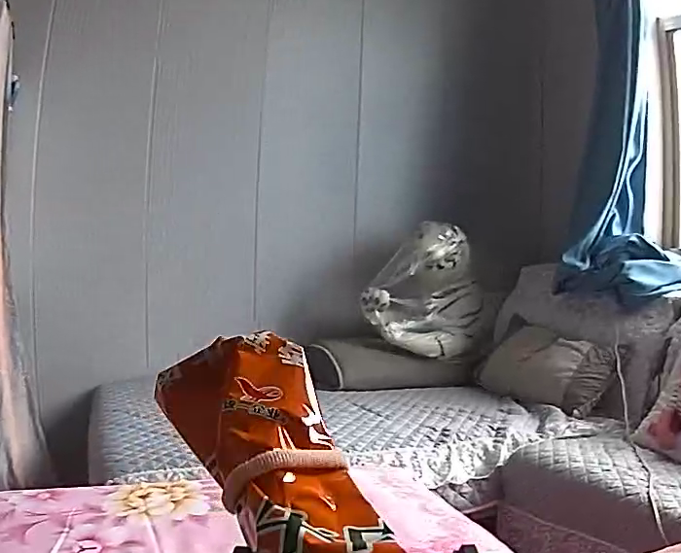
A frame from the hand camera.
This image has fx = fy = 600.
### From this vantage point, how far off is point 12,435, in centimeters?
around 135.5 centimeters

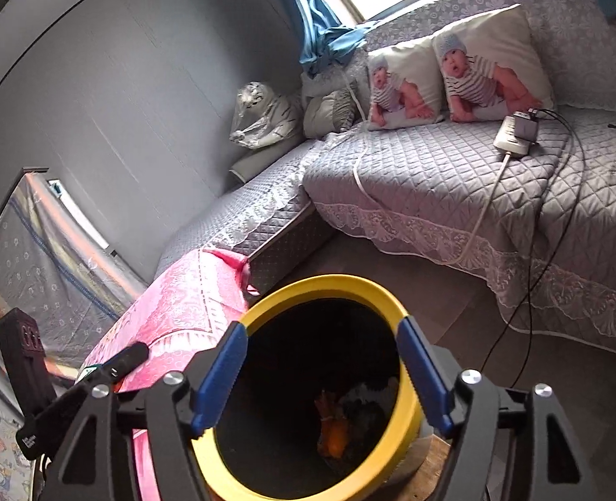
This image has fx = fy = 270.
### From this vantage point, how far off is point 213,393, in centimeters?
around 7.4 centimeters

